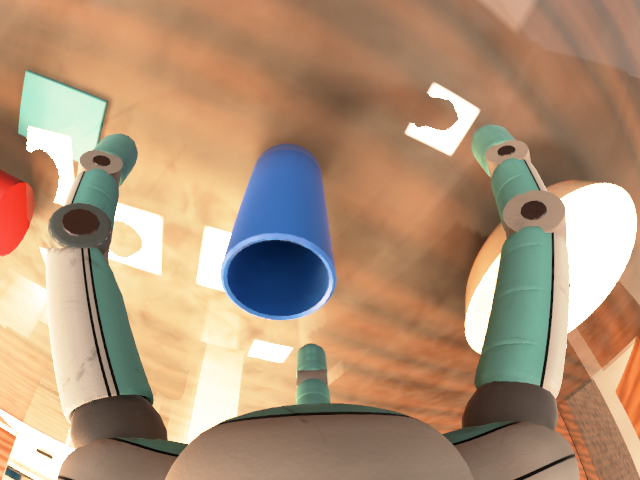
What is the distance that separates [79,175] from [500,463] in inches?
5.81

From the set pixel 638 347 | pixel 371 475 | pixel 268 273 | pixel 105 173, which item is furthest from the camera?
pixel 638 347

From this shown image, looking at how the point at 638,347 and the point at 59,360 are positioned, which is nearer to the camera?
the point at 59,360

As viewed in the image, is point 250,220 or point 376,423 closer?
point 376,423

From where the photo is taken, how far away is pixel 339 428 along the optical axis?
0.093 ft

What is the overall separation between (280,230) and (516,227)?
7.4cm

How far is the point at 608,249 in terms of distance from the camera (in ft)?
0.667

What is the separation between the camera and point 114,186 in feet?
0.335

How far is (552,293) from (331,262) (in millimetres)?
70

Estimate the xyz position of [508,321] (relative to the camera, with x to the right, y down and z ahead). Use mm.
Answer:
(45, 19, 64)

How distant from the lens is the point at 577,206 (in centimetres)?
19.5

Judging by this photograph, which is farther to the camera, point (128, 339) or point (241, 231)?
point (241, 231)

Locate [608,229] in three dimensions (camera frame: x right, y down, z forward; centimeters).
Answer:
(25.6, -0.9, 19.6)

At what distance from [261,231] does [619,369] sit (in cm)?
275.9

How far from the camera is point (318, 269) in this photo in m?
0.133

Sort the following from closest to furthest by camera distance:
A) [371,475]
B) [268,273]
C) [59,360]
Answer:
[371,475] < [59,360] < [268,273]

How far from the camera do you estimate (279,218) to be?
10.7cm

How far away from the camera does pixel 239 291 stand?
0.119 m

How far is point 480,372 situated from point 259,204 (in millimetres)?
93

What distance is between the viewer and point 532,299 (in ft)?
0.207

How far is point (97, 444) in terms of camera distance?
38 millimetres

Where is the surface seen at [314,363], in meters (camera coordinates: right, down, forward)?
(-0.004, 0.085, 0.204)
